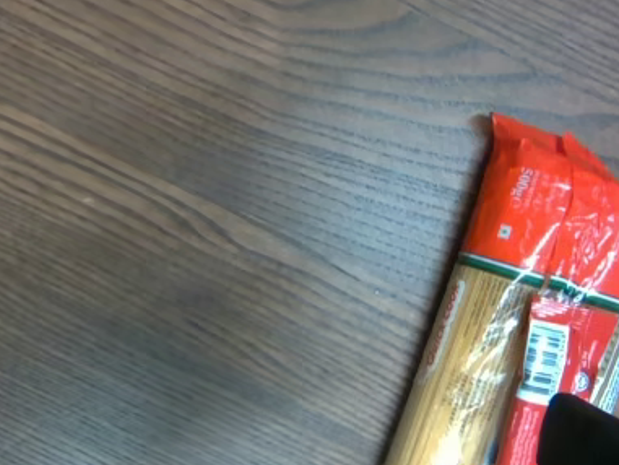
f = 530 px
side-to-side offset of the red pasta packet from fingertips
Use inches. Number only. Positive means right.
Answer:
5.6
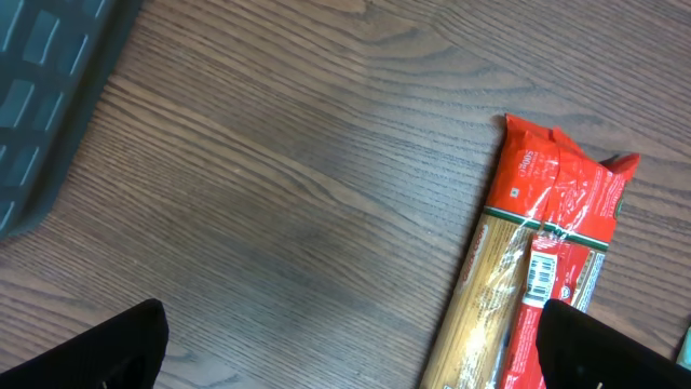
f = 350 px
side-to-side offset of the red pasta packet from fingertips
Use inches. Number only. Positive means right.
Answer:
5.6
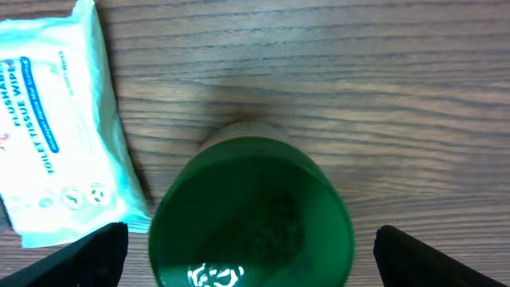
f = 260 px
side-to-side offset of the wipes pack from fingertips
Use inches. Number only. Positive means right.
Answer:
-4.0
